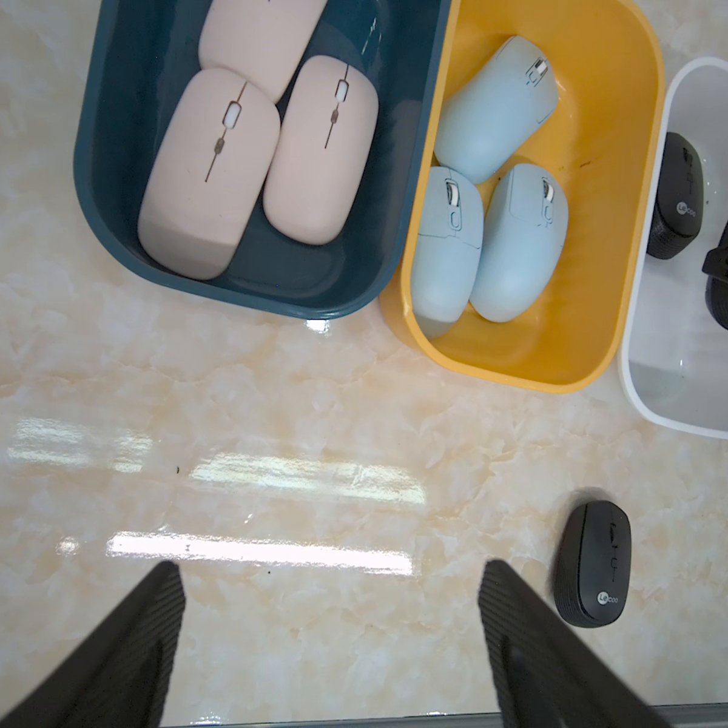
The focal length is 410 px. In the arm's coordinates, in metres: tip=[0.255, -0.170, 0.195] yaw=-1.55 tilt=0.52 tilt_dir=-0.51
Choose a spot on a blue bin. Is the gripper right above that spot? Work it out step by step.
Blue bin: pixel (285, 276)
Spot straight below the gripper: (257, 429)
Gap right in the picture ≈ 0.018 m
Gap up in the picture ≈ 0.096 m
Picture right, in the arm's axes = (cos(yaw), sin(yaw)) = (cos(-1.55), sin(-1.55)) = (0.021, -1.000)
Picture up, in the arm's axes = (-sin(yaw), cos(yaw)) = (1.000, 0.021)
Move = gap right × picture right + gap up × picture up = 0.018 × (0.021, -1.000) + 0.096 × (1.000, 0.021) = (0.096, -0.016) m
Target = tip + move = (0.255, -0.170) + (0.096, -0.016) = (0.351, -0.186) m
Distance to move = √(0.096² + (-0.016)²) = 0.097 m
Lined up (within 0.02 m)? 0.097 ≥ 0.02, so no
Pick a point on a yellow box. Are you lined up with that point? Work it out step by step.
Yellow box: pixel (548, 352)
Spot straight below the gripper: (257, 429)
Gap right in the picture ≈ 0.215 m
Gap up in the picture ≈ 0.048 m
Picture right, in the arm's axes = (cos(yaw), sin(yaw)) = (cos(-1.55), sin(-1.55)) = (0.021, -1.000)
Picture up, in the arm's axes = (-sin(yaw), cos(yaw)) = (1.000, 0.021)
Move = gap right × picture right + gap up × picture up = 0.215 × (0.021, -1.000) + 0.048 × (1.000, 0.021) = (0.053, -0.214) m
Target = tip + move = (0.255, -0.170) + (0.053, -0.214) = (0.308, -0.384) m
Distance to move = √(0.053² + (-0.214)²) = 0.220 m
Lined up (within 0.02 m)? 0.220 ≥ 0.02, so no
